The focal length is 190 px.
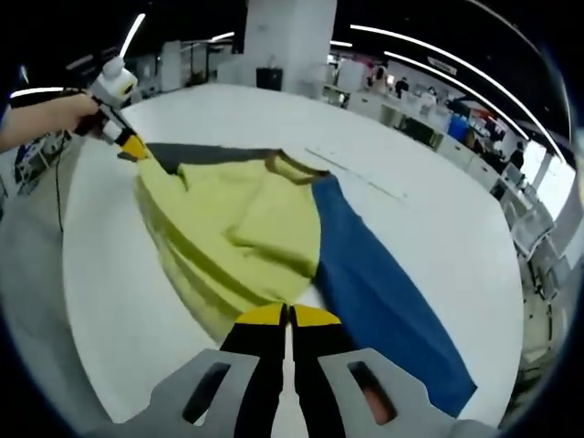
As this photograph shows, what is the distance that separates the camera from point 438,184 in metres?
0.44

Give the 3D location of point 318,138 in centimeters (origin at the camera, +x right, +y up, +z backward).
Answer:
(8.3, 23.1, -51.1)

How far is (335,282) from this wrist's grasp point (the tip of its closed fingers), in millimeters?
76

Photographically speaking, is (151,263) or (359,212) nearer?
(151,263)

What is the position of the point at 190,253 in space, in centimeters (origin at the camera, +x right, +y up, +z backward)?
(-10.7, -3.7, -19.0)

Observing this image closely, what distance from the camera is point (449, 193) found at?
411mm

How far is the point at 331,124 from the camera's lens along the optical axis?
0.63 metres

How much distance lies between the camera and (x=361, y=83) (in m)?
1.80

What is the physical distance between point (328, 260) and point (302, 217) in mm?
75

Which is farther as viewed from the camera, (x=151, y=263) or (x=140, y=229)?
(x=140, y=229)

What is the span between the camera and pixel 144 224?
235 mm

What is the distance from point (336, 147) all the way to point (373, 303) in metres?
0.41

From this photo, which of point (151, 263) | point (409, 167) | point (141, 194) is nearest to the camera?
point (151, 263)

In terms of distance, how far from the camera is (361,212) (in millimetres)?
303

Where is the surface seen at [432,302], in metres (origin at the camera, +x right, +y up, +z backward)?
(0.194, -0.113, -0.191)

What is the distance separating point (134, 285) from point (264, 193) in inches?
8.66

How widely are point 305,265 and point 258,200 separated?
115 millimetres

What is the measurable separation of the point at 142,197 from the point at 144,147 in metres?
0.09

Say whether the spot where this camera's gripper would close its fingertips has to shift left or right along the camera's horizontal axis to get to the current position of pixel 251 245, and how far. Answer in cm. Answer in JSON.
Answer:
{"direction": "left", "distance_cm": 5.5}

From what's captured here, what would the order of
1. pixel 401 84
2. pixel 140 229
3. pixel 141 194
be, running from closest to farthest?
1. pixel 140 229
2. pixel 141 194
3. pixel 401 84

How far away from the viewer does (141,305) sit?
155mm

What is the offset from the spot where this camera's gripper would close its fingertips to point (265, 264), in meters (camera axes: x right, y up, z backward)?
(-0.037, 0.005, -0.087)

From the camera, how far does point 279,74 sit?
7.042 ft

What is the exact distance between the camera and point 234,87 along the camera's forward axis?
120.5 cm

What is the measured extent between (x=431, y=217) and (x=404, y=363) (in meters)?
0.29

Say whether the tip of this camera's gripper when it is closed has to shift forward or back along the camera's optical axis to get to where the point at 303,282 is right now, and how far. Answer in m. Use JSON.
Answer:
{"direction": "forward", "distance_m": 0.077}

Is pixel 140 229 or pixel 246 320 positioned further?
pixel 140 229
